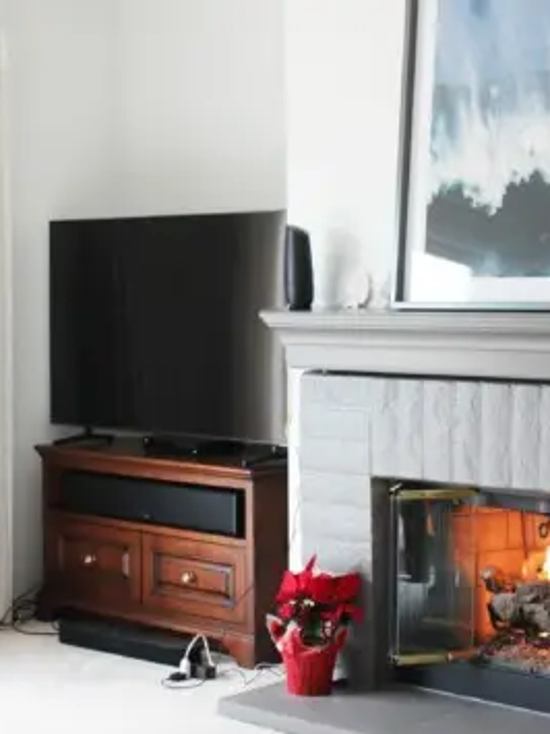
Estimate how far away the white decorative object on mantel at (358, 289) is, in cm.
432.4
